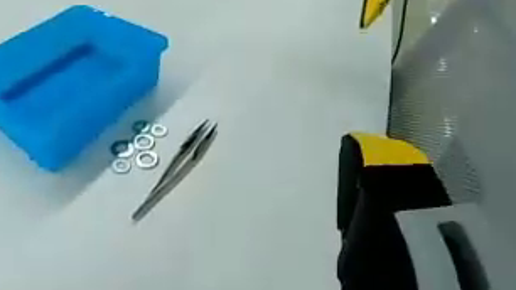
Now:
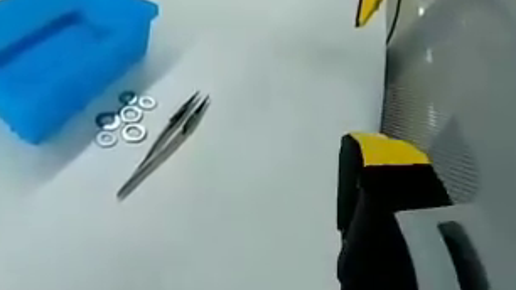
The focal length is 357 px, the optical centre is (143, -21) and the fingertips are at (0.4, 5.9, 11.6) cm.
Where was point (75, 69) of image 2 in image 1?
[88, 99]
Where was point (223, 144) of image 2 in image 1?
[232, 168]
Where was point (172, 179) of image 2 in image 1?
[183, 203]
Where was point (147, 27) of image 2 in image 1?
[158, 59]
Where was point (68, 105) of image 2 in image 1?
[83, 134]
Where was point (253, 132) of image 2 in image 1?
[260, 155]
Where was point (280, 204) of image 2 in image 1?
[285, 222]
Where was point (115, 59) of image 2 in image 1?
[127, 90]
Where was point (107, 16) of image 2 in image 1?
[118, 47]
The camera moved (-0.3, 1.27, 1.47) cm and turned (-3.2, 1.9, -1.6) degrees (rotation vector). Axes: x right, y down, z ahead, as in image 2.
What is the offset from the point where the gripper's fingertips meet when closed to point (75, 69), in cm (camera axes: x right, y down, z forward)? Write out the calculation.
Same point in image 1: (88, 99)
Lens distortion: too large to triangulate
Estimated depth ≈ 24.5 cm
Right of the camera ≈ -4.8 cm
Down from the camera ≈ 6.4 cm
From the fingertips = (right, down, depth) − fingertips = (-4.8, 6.4, 24.5) − (0.4, 5.9, 11.6) = (-5.2, 0.5, 12.9) cm
Between the fingers? no
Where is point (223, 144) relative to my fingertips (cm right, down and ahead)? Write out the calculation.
Same point in image 1: (232, 168)
Lens distortion: too large to triangulate
Estimated depth ≈ 25.0 cm
Right of the camera ≈ 6.2 cm
Down from the camera ≈ 12.7 cm
From the fingertips = (right, down, depth) − fingertips = (6.2, 12.7, 25.0) − (0.4, 5.9, 11.6) = (5.8, 6.8, 13.4) cm
Between the fingers? no
